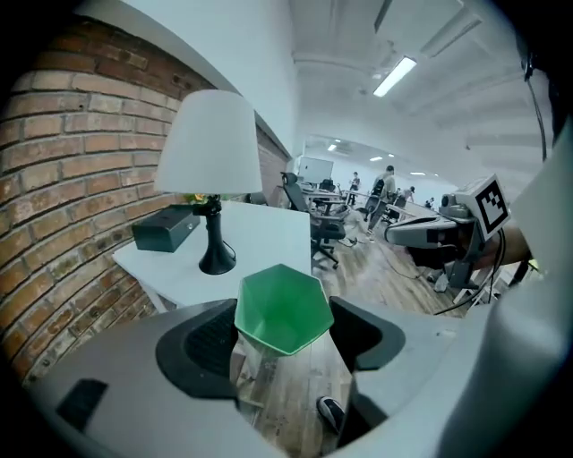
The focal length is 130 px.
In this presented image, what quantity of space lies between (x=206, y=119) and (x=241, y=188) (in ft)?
0.400

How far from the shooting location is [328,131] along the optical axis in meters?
2.695

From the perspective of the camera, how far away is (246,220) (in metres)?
0.644

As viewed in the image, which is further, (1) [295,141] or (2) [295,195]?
(1) [295,141]

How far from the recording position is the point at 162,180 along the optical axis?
157 mm

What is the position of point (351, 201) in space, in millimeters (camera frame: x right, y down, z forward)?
(2079, -925, 3947)

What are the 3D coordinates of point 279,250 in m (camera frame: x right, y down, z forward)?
(-0.017, 0.065, 0.443)

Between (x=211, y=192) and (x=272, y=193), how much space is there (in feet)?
7.397

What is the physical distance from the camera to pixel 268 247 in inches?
17.79

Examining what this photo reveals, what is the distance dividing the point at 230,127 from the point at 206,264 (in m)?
0.296

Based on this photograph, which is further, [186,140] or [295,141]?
[295,141]

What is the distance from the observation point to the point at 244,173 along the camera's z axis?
0.206 meters

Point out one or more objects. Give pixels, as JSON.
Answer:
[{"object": "green hexagonal cup", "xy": [281, 308]}]

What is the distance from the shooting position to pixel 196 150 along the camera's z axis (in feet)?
0.514

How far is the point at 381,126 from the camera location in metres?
2.366

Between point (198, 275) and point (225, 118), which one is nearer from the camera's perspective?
point (225, 118)

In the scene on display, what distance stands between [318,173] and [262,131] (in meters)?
3.310

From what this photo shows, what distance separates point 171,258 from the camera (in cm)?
31.5
